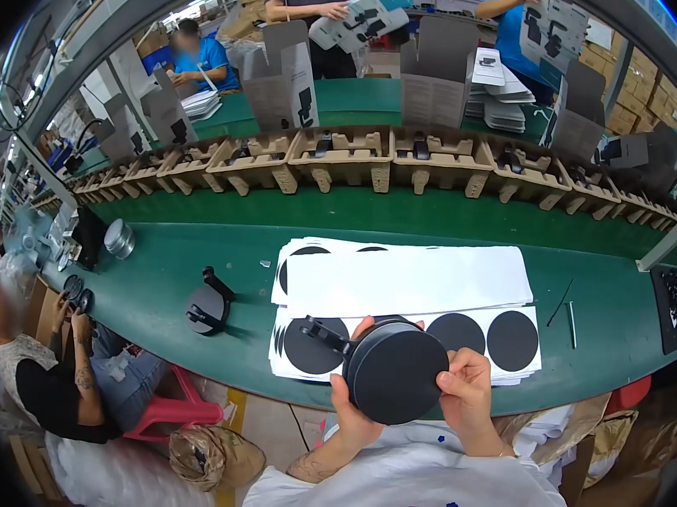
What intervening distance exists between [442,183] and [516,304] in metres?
0.339

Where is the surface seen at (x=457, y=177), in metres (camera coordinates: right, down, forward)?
(0.271, -0.173, 0.530)

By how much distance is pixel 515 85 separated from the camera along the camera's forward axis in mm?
558

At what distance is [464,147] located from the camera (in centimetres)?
51.4

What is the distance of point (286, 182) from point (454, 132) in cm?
42.1

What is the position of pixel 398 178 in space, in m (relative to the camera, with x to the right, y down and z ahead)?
(0.134, -0.169, 0.555)

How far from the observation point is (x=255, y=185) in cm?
64.0

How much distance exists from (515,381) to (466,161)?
42.4 centimetres

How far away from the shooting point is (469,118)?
74.2 cm

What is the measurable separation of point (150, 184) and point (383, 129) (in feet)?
2.571

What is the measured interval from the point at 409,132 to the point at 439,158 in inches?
4.69

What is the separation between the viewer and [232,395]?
41.39 inches

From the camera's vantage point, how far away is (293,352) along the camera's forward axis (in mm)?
348

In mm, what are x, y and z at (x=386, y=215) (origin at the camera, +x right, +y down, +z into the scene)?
(109, -87, 576)

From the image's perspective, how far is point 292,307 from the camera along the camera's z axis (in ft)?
1.246

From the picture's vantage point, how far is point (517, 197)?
20.70 inches

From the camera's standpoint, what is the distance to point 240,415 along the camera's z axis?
0.995 meters

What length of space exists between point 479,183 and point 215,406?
138.6 centimetres
